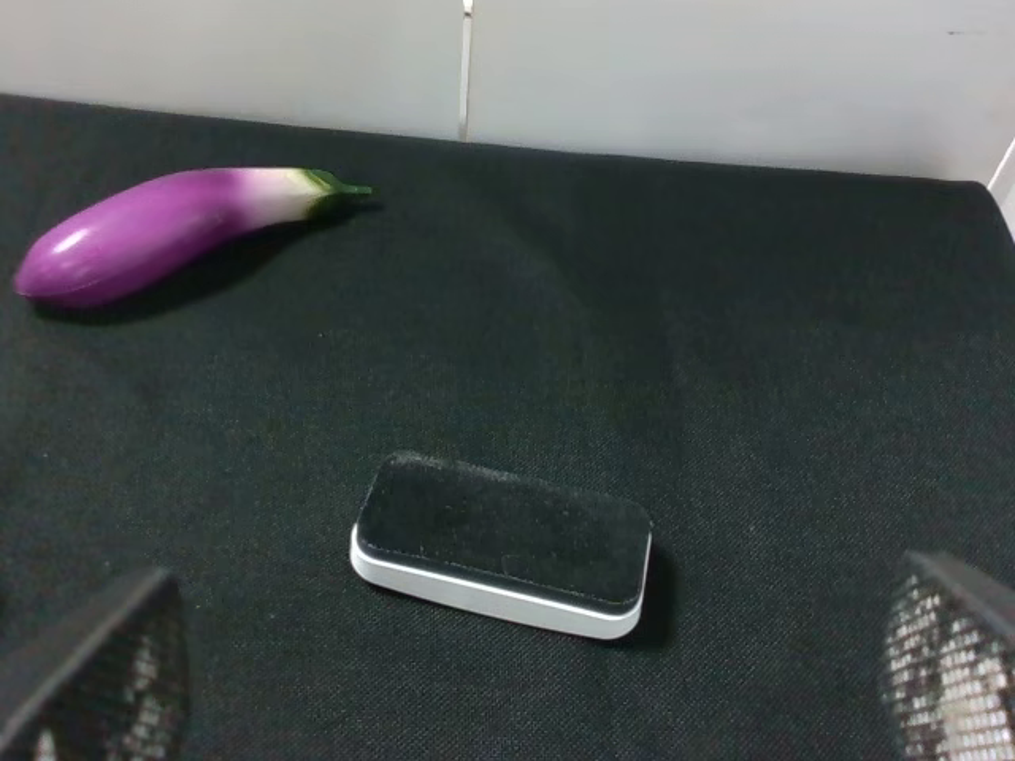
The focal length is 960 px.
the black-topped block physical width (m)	0.061
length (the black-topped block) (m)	0.123
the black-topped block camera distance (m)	0.406
